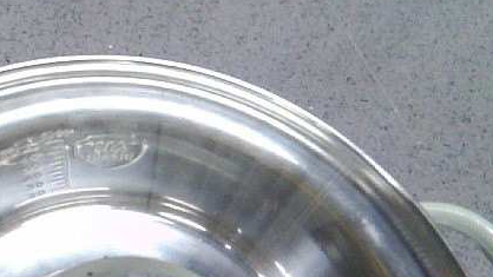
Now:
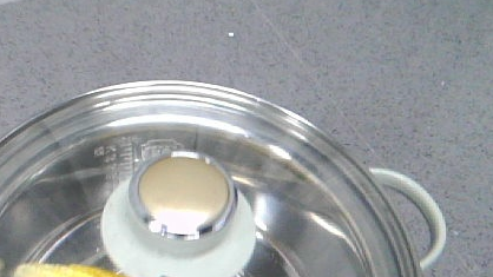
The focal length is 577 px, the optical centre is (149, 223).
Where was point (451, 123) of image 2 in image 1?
out of view
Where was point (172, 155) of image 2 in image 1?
[128, 276]
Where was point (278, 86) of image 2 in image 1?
[285, 6]
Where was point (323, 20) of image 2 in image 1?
out of view
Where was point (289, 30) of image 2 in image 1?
out of view
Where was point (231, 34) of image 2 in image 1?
out of view
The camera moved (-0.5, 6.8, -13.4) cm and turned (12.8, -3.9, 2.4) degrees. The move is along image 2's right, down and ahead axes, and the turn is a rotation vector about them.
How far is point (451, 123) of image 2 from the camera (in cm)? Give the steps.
Same point in image 1: out of view, so can't triangulate
Depth: about 52.7 cm
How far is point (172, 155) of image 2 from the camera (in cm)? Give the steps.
Same point in image 1: (128, 276)
Lens distortion: small
With the camera's turn undone = (128, 276) rotated by (-12.8, 3.9, -2.4) degrees = (173, 411)
Shift in y = 411 - 155 = 256 px
Pixels from centre = 411 - 223 = 188 px
Depth = (focal length * move down - pixels from centre * move ahead) / shift = (577 * 6.8 - 188 * (-13.4)) / 256 = (3923.6 - (-2519.2)) / 256 = 6442.8 / 256 = 25.2 cm
